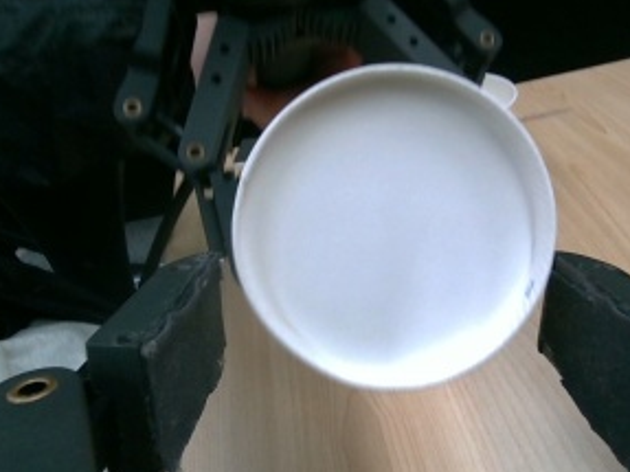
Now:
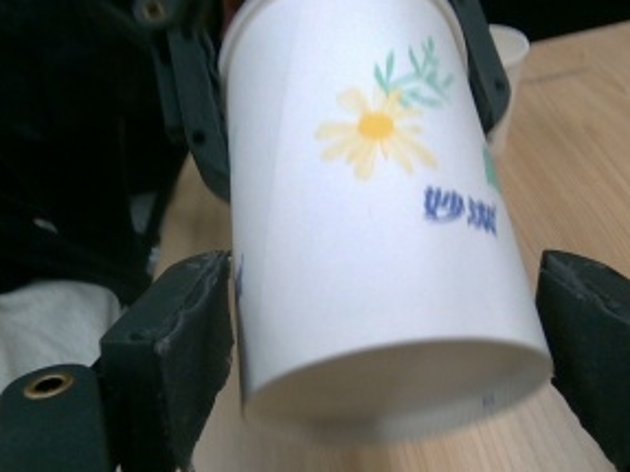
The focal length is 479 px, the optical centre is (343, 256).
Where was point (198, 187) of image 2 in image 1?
[196, 225]
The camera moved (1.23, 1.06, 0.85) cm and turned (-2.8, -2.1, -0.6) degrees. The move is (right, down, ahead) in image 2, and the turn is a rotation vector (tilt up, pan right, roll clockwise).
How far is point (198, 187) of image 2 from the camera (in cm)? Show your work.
Match in image 1: (196, 225)
Lens distortion: small
Corrected for the turn = (196, 225) rotated by (2.8, 2.1, 0.6) degrees = (215, 200)
Disparity in x = 215 - 198 = 17 px
Pixels from centre = 215 - 343 = -128 px
Depth = (focal length * move right - pixels from centre * move ahead) / disparity = (479 * 1.23 - (-128) * 0.85) / 17 = (589.17 - (-108.8)) / 17 = 697.97 / 17 = 41.1 cm
